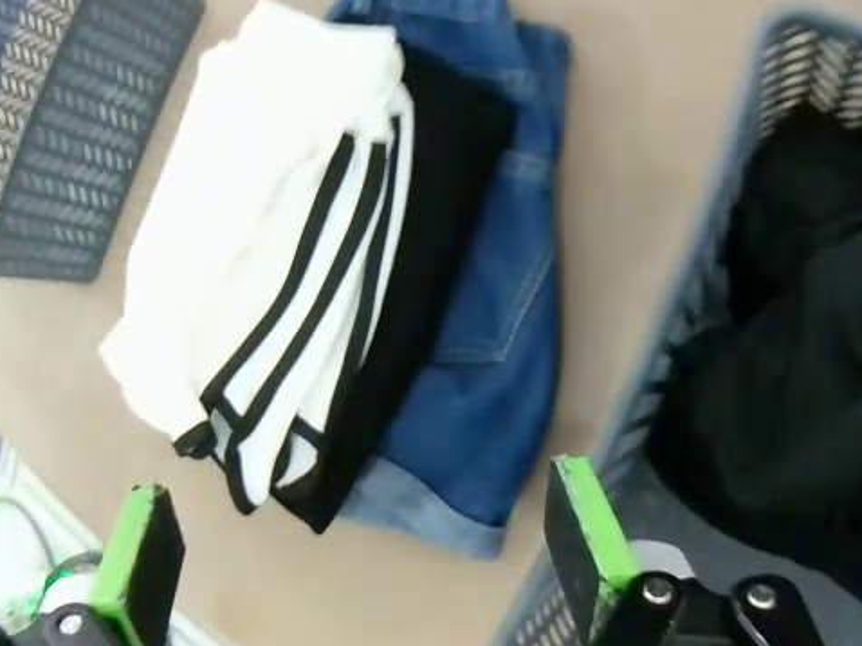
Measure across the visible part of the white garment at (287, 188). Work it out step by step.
Actual span: about 22.1 cm
Edges: (199, 427), (347, 28)
Span in the image = sqrt((347 - 199)^2 + (427 - 28)^2) = 426 px
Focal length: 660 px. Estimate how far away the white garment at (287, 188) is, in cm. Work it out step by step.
Distance from the camera = focal length * actual span / span in the image = 660 * 22.1 / 426 = 34.2 cm
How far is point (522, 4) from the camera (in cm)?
38.8
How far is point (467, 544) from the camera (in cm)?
34.7
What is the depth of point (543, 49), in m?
0.344
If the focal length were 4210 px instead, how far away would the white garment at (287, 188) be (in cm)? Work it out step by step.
Distance from the camera = focal length * actual span / span in the image = 4210 * 22.1 / 426 = 218.4 cm
